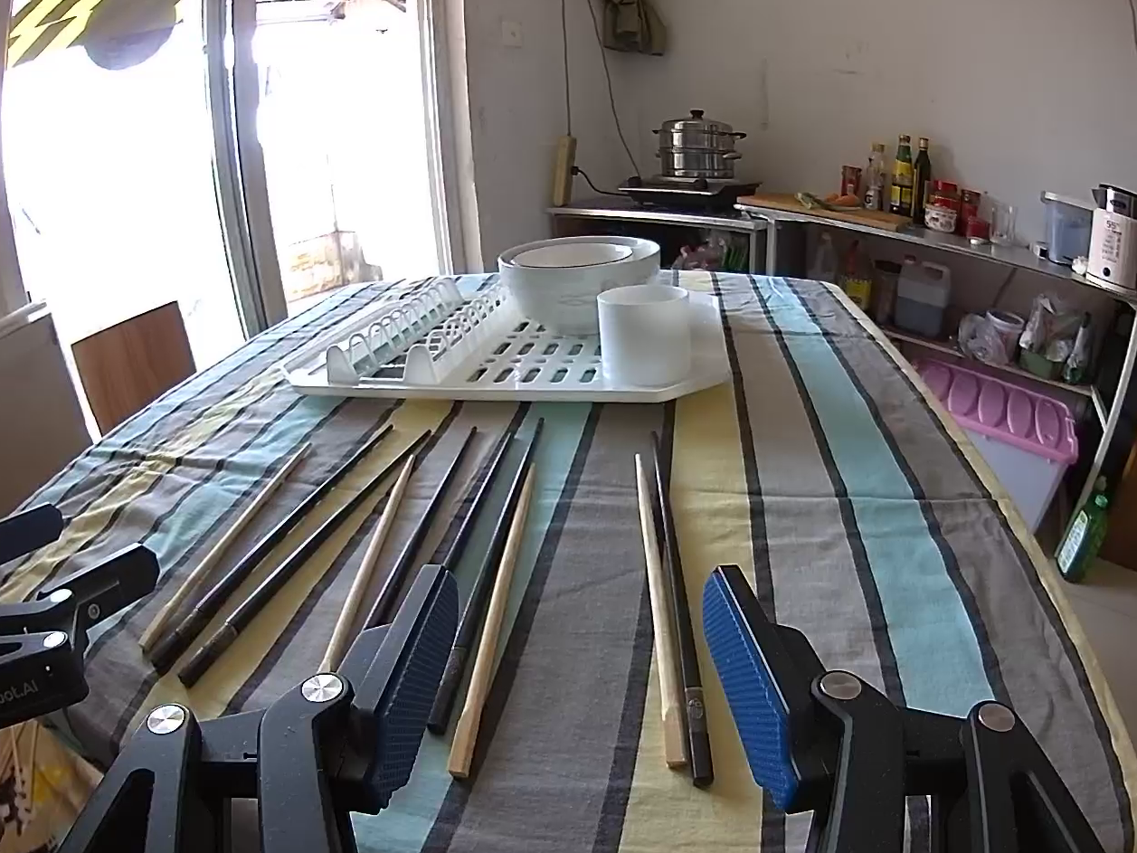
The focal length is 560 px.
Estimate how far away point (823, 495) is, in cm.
29.2
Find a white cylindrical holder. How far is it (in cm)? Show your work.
Pixel: (642, 319)
Opposite edges: (600, 338), (689, 332)
Apparent span = √((689 − 600)² + (338 − 332)²) = 89 px
True span ≈ 6.3 cm
Distance = focal length × true span ÷ apparent span = 560 × 6.3 ÷ 89 = 39.6 cm
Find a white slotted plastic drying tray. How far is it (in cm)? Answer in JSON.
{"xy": [471, 348], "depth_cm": 49.5}
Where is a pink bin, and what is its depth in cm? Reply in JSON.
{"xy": [1024, 433], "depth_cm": 101.9}
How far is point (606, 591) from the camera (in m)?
0.242
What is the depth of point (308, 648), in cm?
21.1
